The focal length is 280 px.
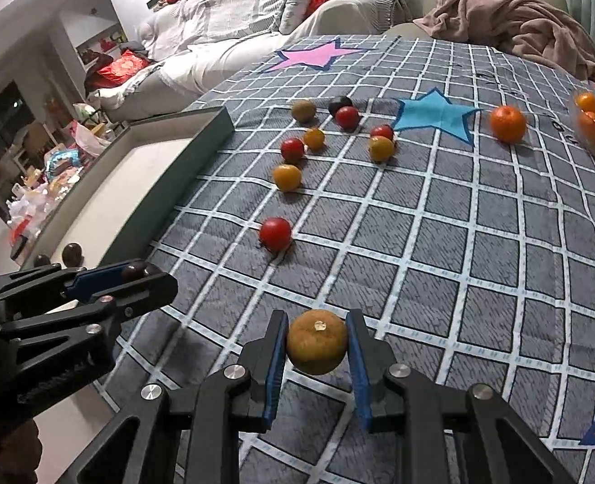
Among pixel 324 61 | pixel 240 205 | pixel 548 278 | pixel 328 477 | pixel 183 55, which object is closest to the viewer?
pixel 328 477

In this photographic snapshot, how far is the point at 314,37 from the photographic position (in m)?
0.56

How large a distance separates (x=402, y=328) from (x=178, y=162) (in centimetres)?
24.0

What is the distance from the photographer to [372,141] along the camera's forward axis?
213mm

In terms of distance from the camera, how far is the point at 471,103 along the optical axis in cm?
25.3

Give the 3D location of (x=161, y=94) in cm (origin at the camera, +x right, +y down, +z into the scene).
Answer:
(-92.7, -98.7, 152.0)

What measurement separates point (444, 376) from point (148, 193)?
257 millimetres

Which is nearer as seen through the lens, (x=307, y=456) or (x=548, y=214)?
(x=307, y=456)

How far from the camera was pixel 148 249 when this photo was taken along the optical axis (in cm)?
22.7

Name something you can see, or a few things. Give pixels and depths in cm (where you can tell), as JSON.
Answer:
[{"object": "orange", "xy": [508, 122], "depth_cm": 18.5}, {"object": "brownish-yellow fruit", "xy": [317, 340], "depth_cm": 9.9}, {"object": "pink blanket", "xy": [517, 25]}]

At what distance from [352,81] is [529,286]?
337 millimetres

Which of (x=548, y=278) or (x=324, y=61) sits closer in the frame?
(x=548, y=278)

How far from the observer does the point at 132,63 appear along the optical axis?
186.9cm

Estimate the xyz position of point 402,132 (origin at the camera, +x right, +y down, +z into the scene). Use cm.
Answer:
(10.0, -10.7, 24.1)

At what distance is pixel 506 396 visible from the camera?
0.10 m

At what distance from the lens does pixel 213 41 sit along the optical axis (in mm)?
1559

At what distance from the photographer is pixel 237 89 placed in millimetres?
421

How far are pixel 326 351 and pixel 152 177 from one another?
0.30m
